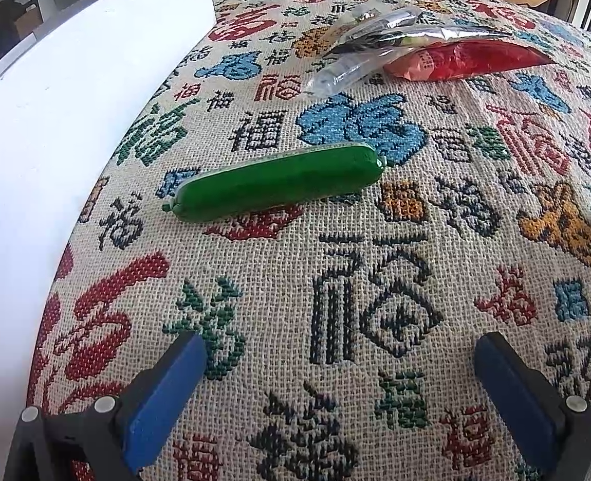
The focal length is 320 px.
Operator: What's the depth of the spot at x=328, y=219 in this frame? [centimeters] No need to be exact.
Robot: Roughly 14 cm
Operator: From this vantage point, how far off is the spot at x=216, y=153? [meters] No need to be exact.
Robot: Roughly 0.17 m
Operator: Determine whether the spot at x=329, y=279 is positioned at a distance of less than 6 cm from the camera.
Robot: No
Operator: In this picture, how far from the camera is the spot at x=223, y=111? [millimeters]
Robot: Roughly 196 mm
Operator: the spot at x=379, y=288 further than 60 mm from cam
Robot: Yes
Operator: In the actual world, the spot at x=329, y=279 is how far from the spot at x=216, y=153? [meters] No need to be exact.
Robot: Roughly 0.10 m
